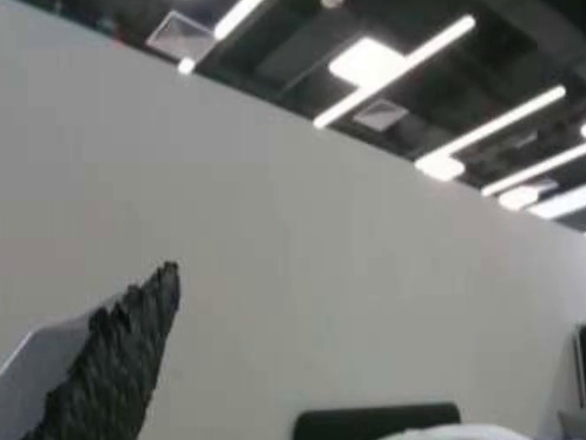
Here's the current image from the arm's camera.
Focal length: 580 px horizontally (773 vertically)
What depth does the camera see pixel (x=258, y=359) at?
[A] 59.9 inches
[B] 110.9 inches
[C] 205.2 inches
B
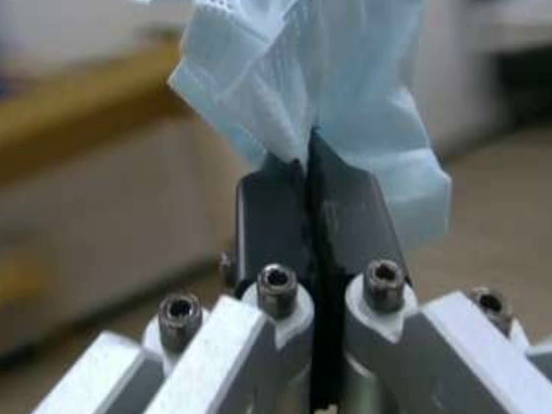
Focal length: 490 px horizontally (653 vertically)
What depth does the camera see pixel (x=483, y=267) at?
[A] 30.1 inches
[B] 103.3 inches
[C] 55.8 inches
C
